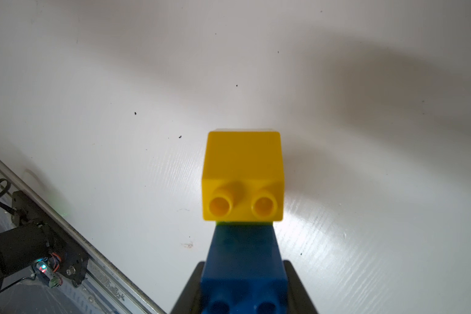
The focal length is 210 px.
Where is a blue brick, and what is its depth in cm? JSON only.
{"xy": [244, 284], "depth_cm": 7.1}
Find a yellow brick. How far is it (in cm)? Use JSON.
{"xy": [242, 182], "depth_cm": 8.5}
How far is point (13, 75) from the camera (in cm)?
31.3
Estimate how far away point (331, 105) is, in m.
0.169
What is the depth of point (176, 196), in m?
0.240
